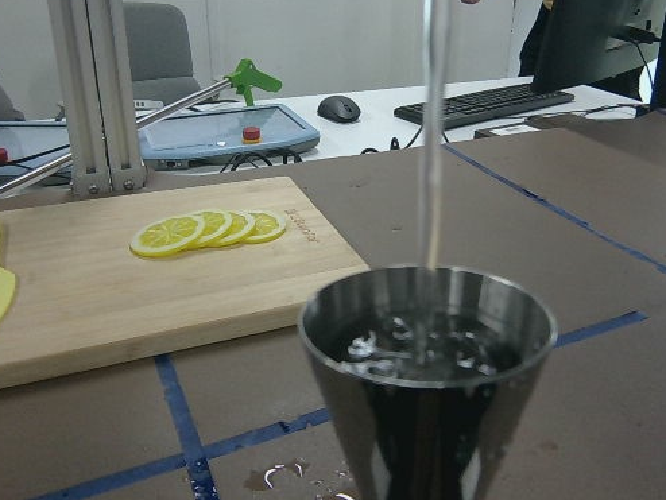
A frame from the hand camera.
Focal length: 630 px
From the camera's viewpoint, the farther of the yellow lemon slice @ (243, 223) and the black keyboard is the black keyboard.
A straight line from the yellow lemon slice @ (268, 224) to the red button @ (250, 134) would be 52.2 centimeters long.
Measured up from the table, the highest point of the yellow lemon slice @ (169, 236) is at 3.1 centimeters.
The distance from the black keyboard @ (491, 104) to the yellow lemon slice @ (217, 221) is 94.3 centimeters.
